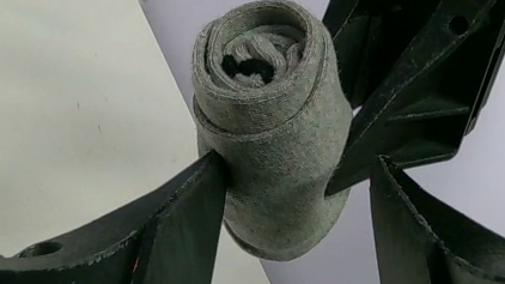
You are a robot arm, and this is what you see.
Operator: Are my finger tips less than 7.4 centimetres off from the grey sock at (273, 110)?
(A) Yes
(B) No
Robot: (A) Yes
